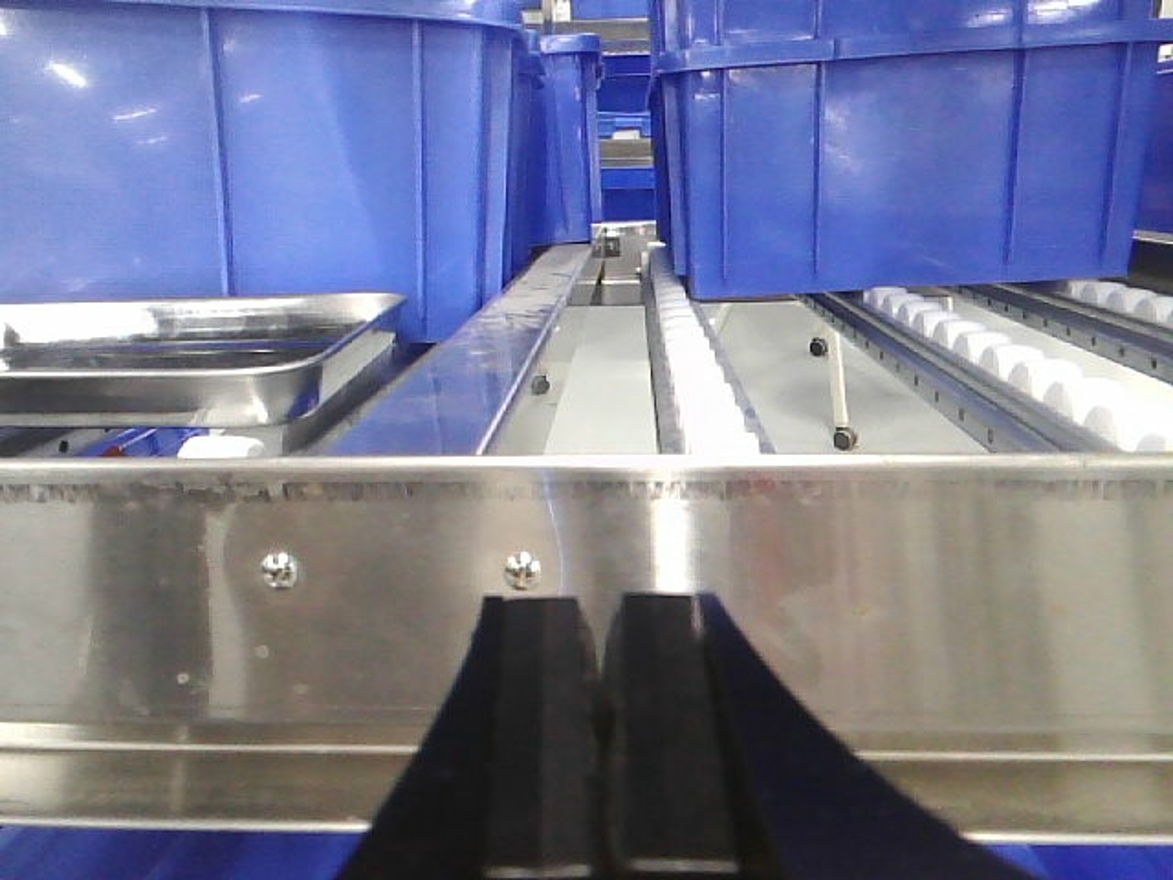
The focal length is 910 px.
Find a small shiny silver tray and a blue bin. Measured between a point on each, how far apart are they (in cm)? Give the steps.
Small shiny silver tray: pixel (222, 385), depth ≈ 31.0 cm
Blue bin: pixel (862, 142), depth ≈ 63.4 cm
Gap across the image ≈ 36.2 cm
Depth gap = 63.4 - 31.0 = 32.4 cm
Distance = √(gap across the image² + depth gap²) = √(36.2² + 32.4²) = 48.6 cm
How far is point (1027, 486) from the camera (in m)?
0.202
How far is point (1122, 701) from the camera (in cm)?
21.3
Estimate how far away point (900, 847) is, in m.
0.067
